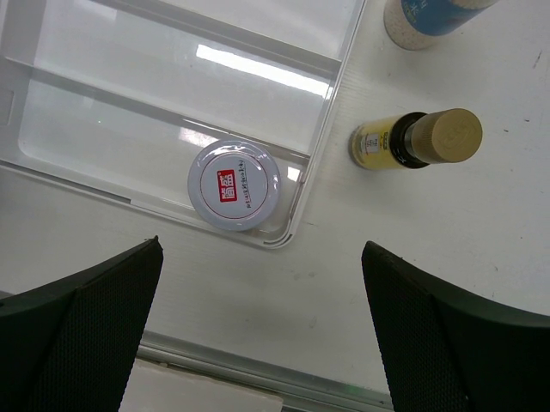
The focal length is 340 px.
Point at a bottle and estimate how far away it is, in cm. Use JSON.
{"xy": [413, 141], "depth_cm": 19.1}
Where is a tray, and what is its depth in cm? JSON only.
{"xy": [117, 89], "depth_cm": 30.2}
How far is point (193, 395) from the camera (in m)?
0.35
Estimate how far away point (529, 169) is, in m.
0.33
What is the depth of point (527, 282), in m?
0.35
